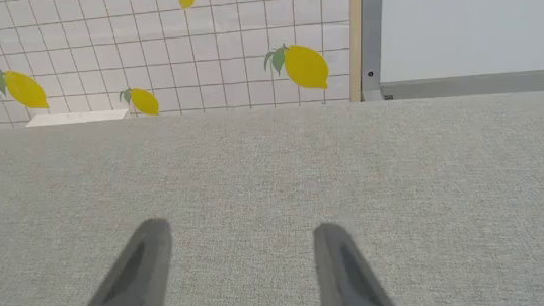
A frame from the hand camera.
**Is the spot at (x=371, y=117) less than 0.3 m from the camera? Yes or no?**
No.

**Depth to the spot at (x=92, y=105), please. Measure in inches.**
Approx. 41 in.

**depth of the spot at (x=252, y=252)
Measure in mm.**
Approx. 298 mm.

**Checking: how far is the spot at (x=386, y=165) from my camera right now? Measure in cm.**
Approx. 37 cm.

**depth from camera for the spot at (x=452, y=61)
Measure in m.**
Approx. 1.15 m.

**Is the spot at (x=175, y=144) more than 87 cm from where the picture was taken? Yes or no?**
No.

